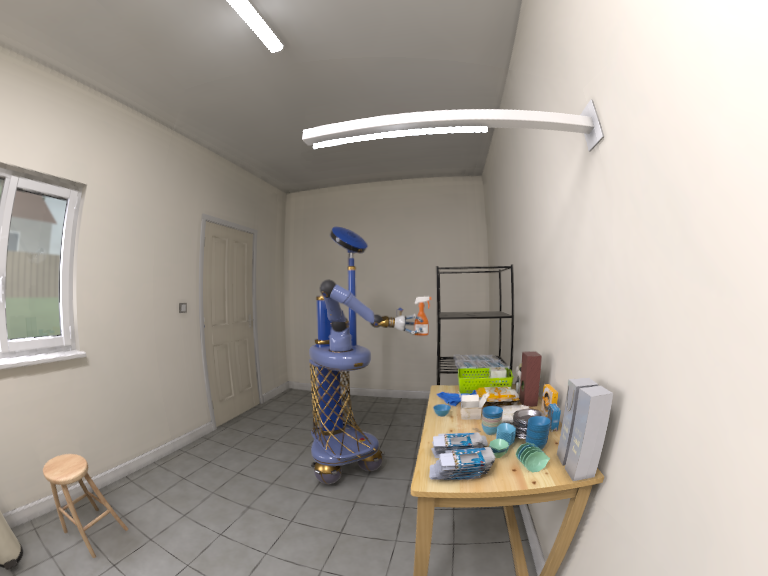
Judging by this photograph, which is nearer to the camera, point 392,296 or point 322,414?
point 322,414

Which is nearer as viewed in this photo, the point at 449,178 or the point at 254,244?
the point at 254,244

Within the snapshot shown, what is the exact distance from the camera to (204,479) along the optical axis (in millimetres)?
1483

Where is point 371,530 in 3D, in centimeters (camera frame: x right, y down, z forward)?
(-6.8, 132.0, 121.8)

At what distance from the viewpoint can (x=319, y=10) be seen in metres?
0.97

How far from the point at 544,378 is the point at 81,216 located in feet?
9.46

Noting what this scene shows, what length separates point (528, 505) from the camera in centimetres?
117.4

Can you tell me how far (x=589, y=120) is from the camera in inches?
25.34

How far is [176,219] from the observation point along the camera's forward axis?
6.529ft

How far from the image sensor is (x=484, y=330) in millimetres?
3257

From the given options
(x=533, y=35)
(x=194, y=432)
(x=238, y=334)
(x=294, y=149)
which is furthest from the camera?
(x=238, y=334)

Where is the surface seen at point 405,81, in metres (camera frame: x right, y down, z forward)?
(0.143, -1.377, 1.623)

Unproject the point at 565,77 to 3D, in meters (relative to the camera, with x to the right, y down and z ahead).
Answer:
(0.667, -0.773, 0.737)

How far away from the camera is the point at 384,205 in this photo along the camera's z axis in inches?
138.68

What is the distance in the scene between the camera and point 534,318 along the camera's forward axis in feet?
4.93

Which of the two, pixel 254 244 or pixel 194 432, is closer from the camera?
pixel 194 432

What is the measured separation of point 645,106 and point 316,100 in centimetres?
202.1

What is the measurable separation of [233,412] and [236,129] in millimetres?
2727

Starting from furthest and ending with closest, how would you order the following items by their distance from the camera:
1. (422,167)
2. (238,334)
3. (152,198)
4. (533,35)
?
(422,167) > (238,334) > (152,198) > (533,35)

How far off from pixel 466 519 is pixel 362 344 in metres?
2.49

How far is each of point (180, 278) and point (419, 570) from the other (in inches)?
99.67

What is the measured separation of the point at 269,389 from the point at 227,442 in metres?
1.24

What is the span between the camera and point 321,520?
128.3 centimetres
